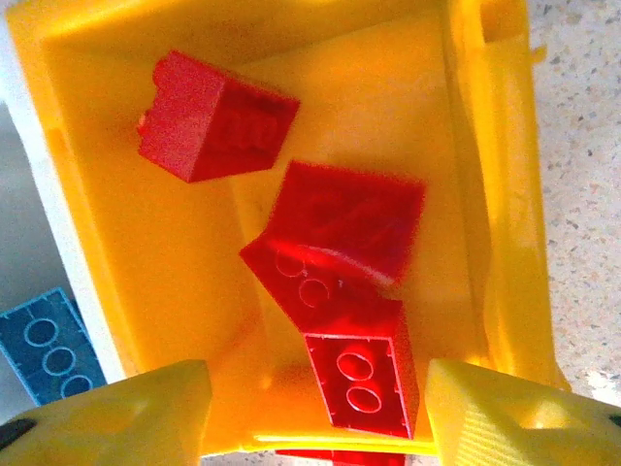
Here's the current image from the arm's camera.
### How far should I advance the hand so its fingertips are level with the yellow bin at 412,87?
The yellow bin: 8.5 cm.

### Gripper-to-yellow bin alignment offset, please.
3.6 cm right and 5.9 cm up in the gripper's own frame.

### Which way is the red lego at 212,125 from the gripper, left or right?
The red lego at 212,125? left.

### Distance of the blue lego at 46,345 from the gripper fingertips?
Estimated at 15.5 cm.

### I need the approach-axis distance from the fingertips to the red lego at 212,125.
About 4.2 cm, forward only.

### For the gripper to line up with the red lego at 212,125, what vertical move in the tool frame is needed?
5.3 cm up in the tool frame.

